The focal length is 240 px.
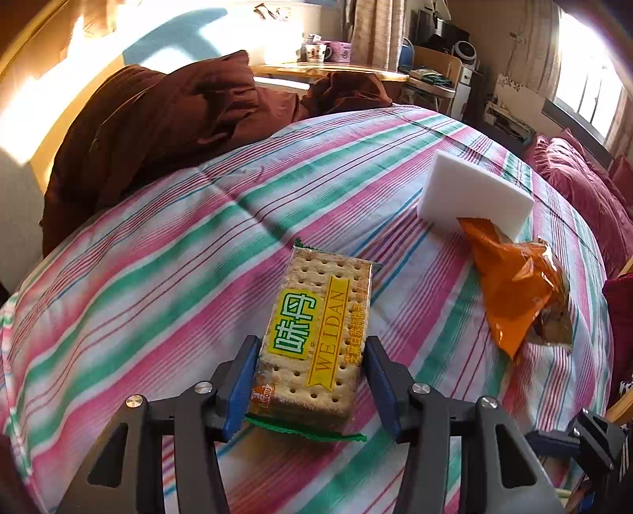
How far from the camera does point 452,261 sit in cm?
15.8

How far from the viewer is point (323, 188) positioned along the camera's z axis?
7.89 inches

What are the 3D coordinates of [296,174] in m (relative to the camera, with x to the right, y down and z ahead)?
(-0.013, -0.095, 0.212)

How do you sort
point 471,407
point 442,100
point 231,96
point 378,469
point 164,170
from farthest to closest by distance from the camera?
point 442,100 → point 164,170 → point 231,96 → point 378,469 → point 471,407

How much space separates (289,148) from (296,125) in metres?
0.079

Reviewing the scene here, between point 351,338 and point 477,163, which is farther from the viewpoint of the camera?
point 477,163

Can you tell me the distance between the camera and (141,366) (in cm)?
10.6

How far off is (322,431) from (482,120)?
2.623m

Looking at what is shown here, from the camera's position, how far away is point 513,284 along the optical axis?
103mm

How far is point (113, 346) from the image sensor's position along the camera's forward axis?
10.9 centimetres

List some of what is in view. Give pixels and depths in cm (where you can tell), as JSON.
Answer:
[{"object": "striped cloth", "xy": [158, 276], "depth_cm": 14.2}, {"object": "clear-wrapped cracker pack", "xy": [316, 336]}]

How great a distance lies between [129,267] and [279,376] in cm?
13.8

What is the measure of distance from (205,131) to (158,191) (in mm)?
77

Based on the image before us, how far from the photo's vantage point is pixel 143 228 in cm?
16.6

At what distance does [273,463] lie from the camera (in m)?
0.086

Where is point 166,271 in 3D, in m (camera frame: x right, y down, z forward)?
(-0.099, -0.003, 0.145)

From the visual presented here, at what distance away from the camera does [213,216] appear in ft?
0.579

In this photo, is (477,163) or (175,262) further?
(477,163)
